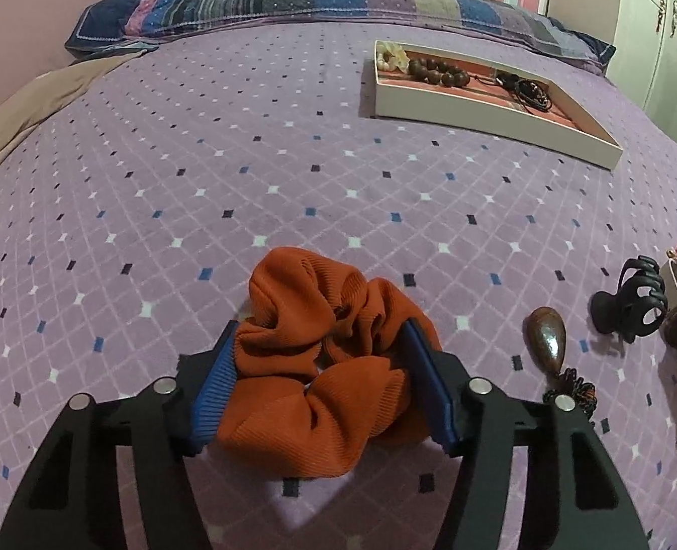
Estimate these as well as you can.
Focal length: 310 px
**Question:** Give the depth of the spot at pixel (315,162) relative to the camera. Roughly is fine.
**Answer:** Approximately 23 centimetres.

**Question:** Please compare the spot at pixel (544,54) and the spot at pixel (534,347) and say which is nearer to the camera.
**Answer:** Should be the spot at pixel (534,347).

**Question:** Give me the depth of the spot at pixel (215,144). Roughly is fine.
**Answer:** Its depth is about 24 centimetres.

**Question:** Give me the range from the camera to the spot at pixel (391,102). Roughly is fine.
**Answer:** Approximately 27 centimetres.

**Question:** From this vantage point, how far off is the spot at pixel (550,180)? Roughly is fine.
**Answer:** Somewhere near 24 centimetres.

**Question:** Tell me the distance between the spot at pixel (215,144) and the spot at pixel (315,162). Roughly is fine.
**Answer:** I'd say 10 centimetres.

**Question:** Please report the distance between the lens and the spot at pixel (272,506). Roughly is fine.
**Answer:** Close to 9 centimetres.

